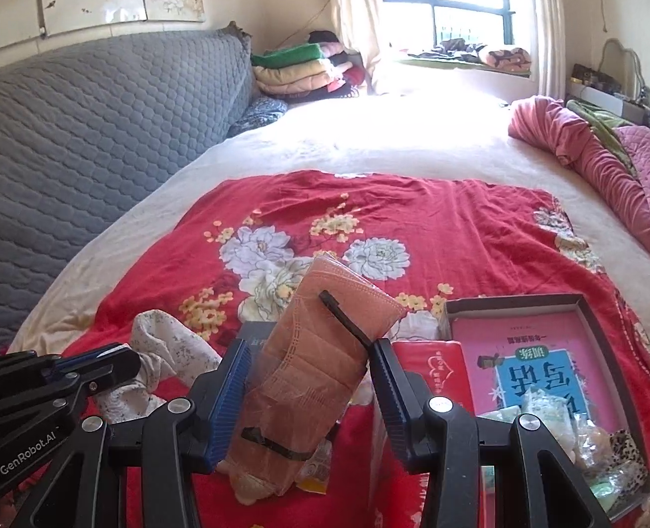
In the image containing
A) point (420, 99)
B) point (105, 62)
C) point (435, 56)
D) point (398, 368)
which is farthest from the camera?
point (435, 56)

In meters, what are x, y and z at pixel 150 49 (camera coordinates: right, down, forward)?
(-0.655, -0.825, 0.817)

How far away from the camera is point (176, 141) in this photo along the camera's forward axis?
98.4 centimetres

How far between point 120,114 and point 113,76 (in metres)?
0.145

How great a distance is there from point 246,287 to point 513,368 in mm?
390

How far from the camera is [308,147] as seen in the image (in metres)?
0.957

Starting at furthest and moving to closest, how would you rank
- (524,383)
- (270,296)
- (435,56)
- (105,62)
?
(435,56) > (105,62) > (270,296) > (524,383)

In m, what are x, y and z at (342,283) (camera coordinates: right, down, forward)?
(0.007, 0.008, 0.124)

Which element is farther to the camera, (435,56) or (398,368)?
(435,56)

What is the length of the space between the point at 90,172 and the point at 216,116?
29.61 inches

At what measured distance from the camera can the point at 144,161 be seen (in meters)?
0.831

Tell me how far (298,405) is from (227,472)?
215 mm

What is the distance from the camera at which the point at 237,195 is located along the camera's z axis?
679mm

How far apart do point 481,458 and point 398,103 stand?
1684 millimetres

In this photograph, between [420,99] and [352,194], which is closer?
[352,194]

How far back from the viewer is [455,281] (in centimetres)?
42.3

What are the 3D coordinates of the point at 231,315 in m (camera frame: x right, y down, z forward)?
(-0.129, 0.071, 0.410)

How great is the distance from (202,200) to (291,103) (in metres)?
1.314

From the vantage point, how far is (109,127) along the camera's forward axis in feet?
2.232

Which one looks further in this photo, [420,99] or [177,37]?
[420,99]

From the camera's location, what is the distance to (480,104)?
1.471m

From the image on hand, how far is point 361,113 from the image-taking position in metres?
1.301

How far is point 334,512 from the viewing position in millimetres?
208
